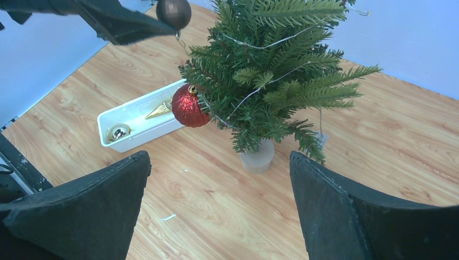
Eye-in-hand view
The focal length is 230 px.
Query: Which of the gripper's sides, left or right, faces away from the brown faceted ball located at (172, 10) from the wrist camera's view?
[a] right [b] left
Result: [a]
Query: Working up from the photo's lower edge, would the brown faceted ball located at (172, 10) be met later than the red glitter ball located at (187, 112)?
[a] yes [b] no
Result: [a]
